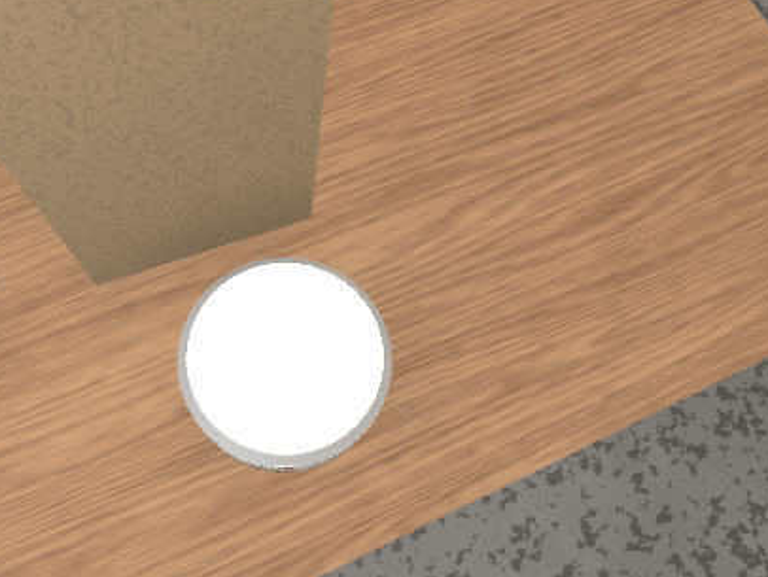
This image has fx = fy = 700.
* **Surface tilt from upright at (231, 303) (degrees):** 90
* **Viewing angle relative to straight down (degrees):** 21
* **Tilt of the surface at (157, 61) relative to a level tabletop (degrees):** 90
